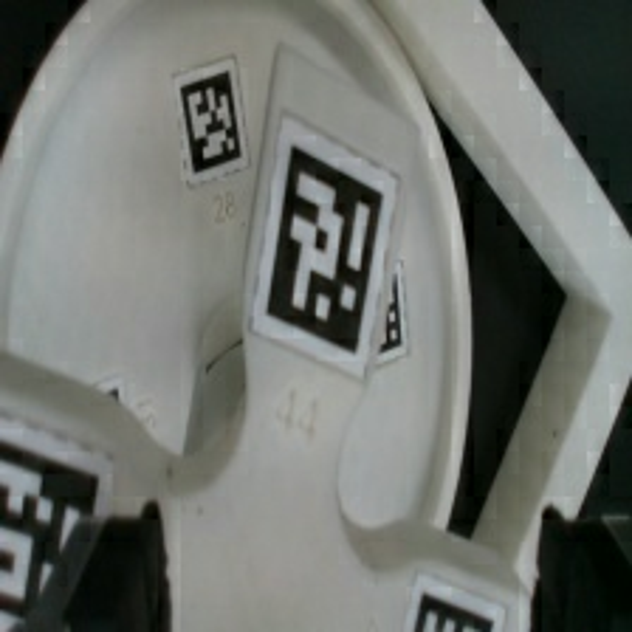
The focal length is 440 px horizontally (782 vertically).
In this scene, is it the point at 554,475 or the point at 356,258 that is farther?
the point at 554,475

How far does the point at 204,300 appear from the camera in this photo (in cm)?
19.0

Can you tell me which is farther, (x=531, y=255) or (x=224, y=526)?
(x=531, y=255)

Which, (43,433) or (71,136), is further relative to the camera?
(71,136)

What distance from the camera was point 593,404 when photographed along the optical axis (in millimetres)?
204

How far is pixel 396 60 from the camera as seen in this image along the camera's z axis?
183 millimetres

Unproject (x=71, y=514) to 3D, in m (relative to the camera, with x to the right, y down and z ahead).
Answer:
(-0.047, 0.022, 0.085)

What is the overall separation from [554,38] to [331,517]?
0.618ft

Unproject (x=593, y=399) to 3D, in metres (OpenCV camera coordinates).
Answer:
(0.124, 0.023, 0.204)

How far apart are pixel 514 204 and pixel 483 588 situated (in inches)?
5.05

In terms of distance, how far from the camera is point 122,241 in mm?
181

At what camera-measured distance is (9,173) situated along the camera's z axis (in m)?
0.159

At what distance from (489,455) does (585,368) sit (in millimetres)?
50

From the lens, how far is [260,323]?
88mm

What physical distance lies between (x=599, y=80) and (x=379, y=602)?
7.87 inches

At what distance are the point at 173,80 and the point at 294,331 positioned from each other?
115 millimetres

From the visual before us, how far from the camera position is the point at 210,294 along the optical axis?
190 mm

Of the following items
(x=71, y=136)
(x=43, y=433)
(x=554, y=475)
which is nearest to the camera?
(x=43, y=433)

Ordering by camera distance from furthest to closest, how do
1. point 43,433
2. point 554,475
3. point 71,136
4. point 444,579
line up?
point 554,475 → point 71,136 → point 444,579 → point 43,433

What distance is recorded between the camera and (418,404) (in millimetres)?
216

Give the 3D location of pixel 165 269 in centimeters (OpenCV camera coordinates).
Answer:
(-6.5, -1.0, 18.6)

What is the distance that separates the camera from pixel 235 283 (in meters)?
0.192

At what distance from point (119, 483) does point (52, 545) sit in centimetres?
1.4
